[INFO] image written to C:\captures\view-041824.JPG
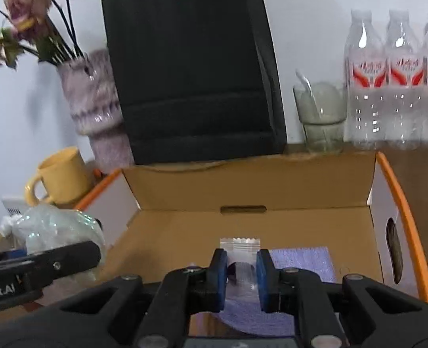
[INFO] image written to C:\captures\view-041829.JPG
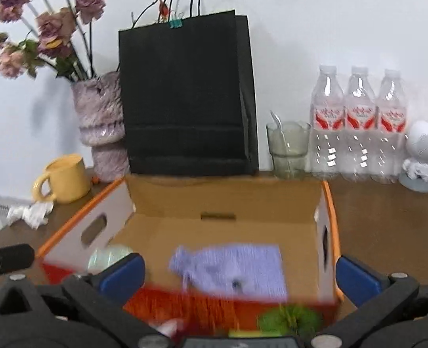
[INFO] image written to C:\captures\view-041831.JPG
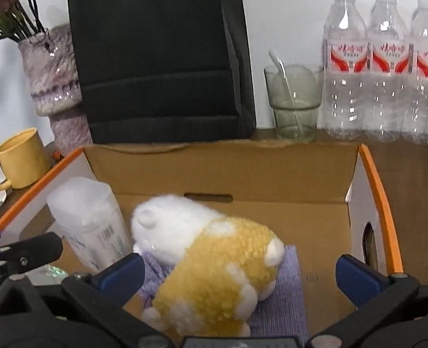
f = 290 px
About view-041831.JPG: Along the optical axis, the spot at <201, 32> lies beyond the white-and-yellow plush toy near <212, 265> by sixteen centimetres.
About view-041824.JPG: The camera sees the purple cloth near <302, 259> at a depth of twenty-five centimetres.
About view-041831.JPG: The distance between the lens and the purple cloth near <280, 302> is twenty centimetres.
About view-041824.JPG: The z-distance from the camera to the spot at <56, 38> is forty-three centimetres.
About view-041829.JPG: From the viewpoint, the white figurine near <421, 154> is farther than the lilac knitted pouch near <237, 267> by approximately thirteen centimetres.
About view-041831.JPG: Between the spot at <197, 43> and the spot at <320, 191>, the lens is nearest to the spot at <320, 191>.
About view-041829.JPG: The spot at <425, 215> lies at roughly forty centimetres from the camera.
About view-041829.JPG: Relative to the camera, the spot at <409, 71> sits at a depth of forty-seven centimetres.
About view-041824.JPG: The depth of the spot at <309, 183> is thirty-two centimetres.
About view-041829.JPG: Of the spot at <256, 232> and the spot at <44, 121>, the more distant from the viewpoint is the spot at <44, 121>.
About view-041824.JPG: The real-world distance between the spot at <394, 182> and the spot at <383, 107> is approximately twenty-three centimetres.
